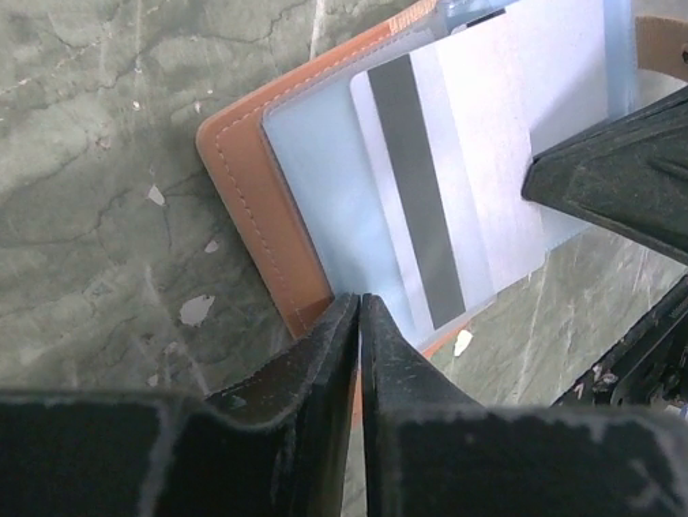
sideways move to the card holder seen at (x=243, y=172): 3.2 cm left
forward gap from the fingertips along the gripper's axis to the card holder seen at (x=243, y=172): 0.8 cm
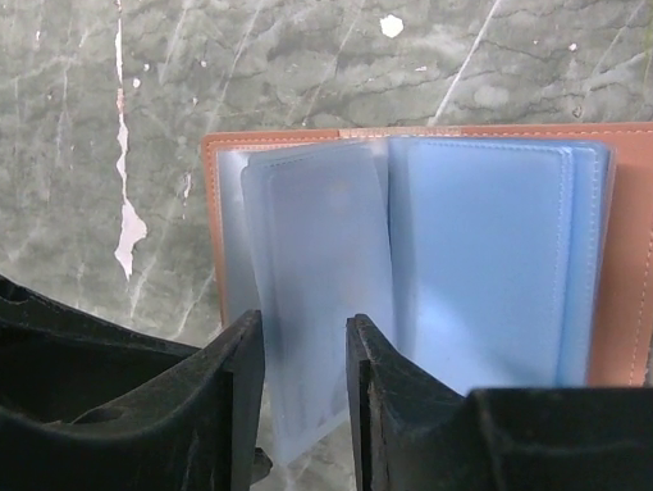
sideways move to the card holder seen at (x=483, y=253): 4.8 cm right
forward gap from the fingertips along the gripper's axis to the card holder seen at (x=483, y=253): 1.2 cm
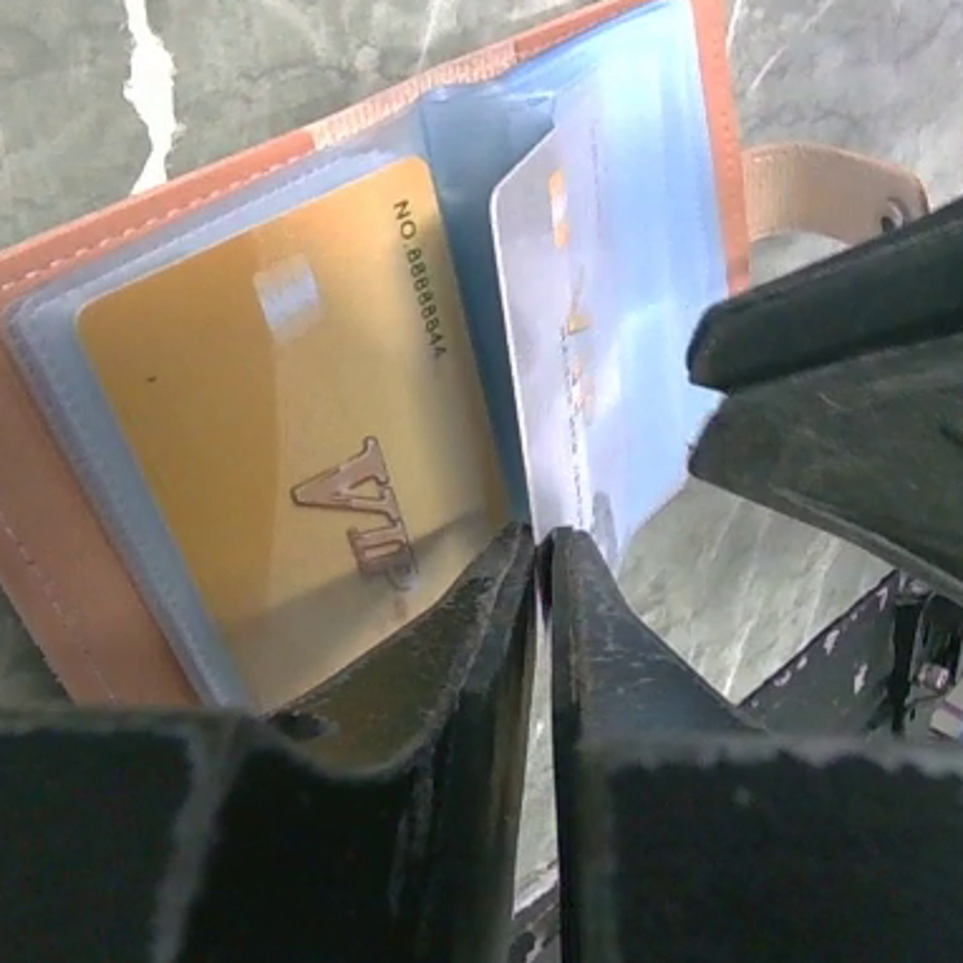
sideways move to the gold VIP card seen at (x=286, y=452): 4.2 cm left
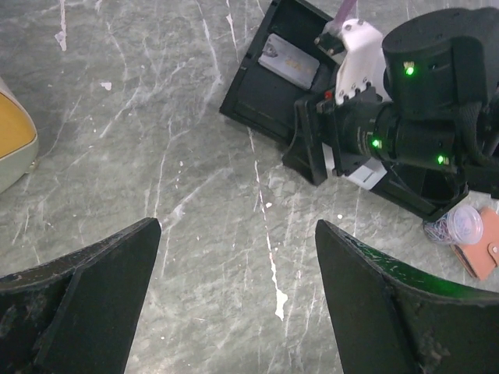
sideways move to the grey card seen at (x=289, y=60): 5.4 cm right
